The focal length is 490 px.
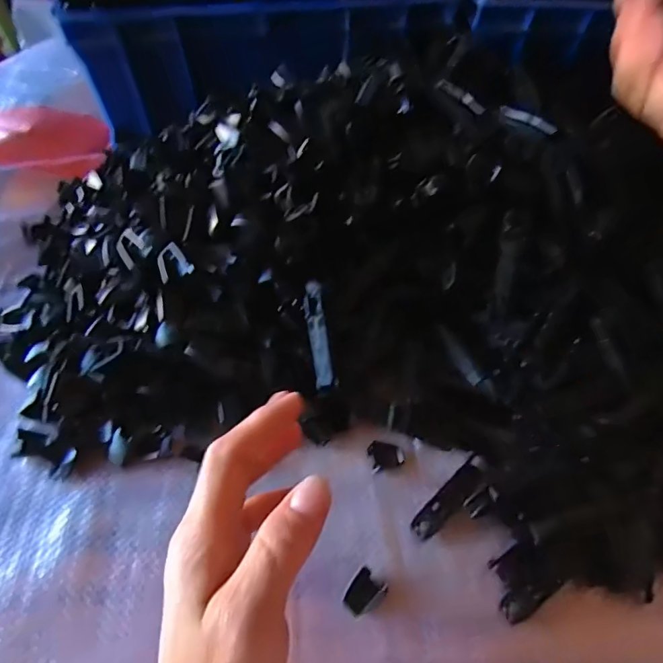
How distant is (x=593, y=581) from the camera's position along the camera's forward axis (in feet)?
0.93

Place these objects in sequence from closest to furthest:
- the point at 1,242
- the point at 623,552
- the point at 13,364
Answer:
the point at 623,552, the point at 13,364, the point at 1,242

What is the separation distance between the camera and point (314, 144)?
1.013 feet

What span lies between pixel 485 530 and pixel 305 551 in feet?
0.54

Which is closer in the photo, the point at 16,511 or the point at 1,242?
the point at 16,511

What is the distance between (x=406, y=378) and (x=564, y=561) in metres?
0.14

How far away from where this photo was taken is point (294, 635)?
0.878 ft

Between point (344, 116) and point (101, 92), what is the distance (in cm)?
26.3

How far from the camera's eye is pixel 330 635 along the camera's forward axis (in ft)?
0.87

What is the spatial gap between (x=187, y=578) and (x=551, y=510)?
22.3cm

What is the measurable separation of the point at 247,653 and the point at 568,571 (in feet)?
0.69

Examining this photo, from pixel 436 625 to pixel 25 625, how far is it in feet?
0.74

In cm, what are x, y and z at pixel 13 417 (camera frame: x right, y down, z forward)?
(-21.9, 5.9, 33.6)

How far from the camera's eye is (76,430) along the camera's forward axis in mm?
316

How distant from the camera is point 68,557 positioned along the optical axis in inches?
11.25

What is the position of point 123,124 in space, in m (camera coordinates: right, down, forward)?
(-0.202, -0.201, 0.473)

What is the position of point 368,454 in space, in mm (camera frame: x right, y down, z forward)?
(24, 82, 324)

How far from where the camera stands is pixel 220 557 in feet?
0.59

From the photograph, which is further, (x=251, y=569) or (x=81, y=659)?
(x=81, y=659)

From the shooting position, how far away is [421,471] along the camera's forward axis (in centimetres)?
32.4

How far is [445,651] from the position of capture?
0.869 feet

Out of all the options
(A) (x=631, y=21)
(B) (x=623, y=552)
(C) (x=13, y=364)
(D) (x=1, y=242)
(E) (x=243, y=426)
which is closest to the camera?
(E) (x=243, y=426)

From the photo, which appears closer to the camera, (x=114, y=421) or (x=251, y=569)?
(x=251, y=569)
